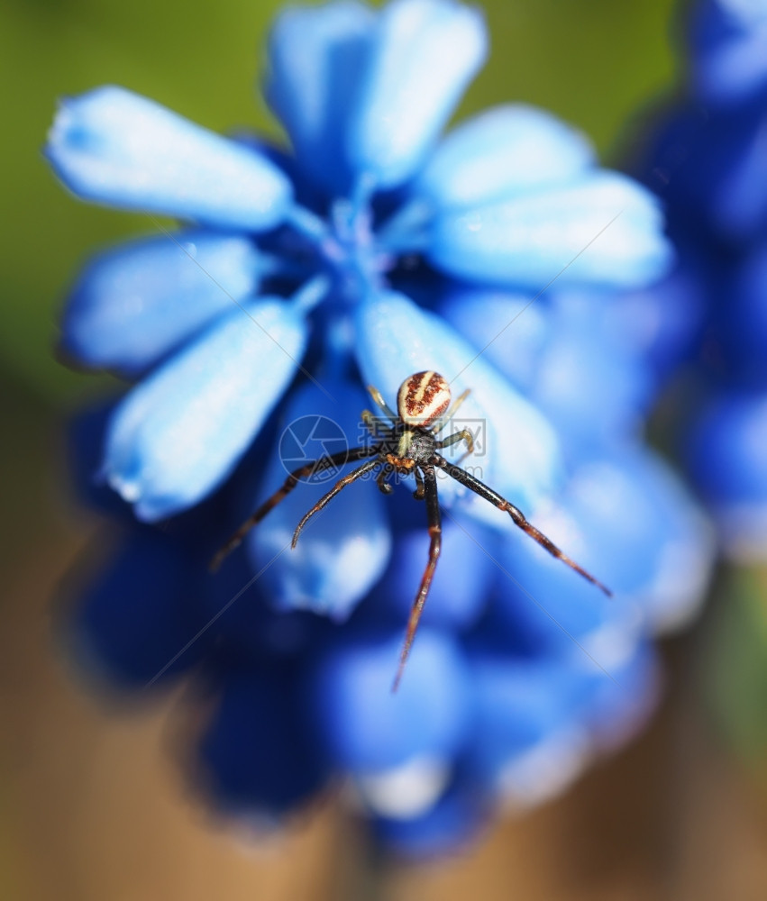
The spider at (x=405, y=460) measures 1.0 cm across.
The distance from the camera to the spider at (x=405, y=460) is 5.2 cm.
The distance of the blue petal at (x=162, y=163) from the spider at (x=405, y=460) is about 1.2 cm.
